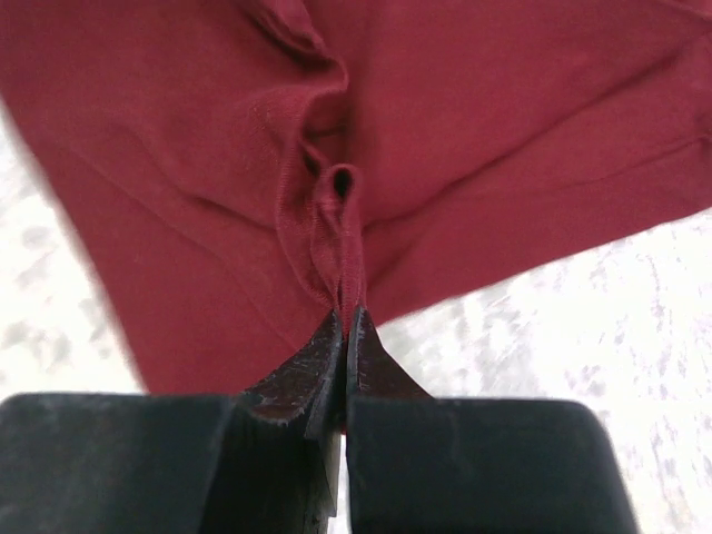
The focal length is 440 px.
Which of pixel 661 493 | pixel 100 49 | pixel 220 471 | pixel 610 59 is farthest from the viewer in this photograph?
pixel 661 493

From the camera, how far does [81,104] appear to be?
0.215 metres

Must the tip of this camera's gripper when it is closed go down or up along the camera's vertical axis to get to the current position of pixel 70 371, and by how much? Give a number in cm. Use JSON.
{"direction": "down", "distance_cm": 4.1}

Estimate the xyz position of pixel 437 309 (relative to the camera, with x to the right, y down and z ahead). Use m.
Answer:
(0.045, 0.028, 0.274)

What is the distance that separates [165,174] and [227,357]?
103mm

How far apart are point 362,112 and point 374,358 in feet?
0.544

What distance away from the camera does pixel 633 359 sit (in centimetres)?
30.5

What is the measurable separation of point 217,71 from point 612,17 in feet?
0.723

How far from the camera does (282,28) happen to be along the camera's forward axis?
21.6 centimetres

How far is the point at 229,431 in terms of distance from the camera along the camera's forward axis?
34 mm

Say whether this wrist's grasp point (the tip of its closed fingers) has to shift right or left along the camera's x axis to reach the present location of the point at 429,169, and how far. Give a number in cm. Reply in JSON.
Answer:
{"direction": "right", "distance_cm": 4.1}

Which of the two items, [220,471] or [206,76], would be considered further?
[206,76]

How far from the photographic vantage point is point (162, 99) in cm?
21.7

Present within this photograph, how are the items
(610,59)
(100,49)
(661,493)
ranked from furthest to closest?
1. (661,493)
2. (610,59)
3. (100,49)

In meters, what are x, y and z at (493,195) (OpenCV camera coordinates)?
(0.076, -0.041, 0.260)

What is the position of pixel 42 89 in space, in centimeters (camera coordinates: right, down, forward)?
(-16.0, -8.7, 21.4)

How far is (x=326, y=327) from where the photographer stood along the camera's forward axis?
0.407 ft

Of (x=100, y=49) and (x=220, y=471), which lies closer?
(x=220, y=471)

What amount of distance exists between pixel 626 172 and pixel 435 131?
13.4 centimetres

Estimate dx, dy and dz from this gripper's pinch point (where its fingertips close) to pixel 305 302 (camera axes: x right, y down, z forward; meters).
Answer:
(-0.027, 0.002, 0.086)

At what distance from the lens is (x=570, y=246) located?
274 millimetres

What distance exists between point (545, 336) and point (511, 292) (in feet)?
0.135

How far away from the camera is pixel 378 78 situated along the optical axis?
23.1cm

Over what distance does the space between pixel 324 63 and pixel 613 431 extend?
0.311 m

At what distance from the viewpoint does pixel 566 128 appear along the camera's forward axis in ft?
0.866

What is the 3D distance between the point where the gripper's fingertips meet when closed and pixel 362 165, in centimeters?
10.8

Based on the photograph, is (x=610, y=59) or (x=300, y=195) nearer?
(x=300, y=195)
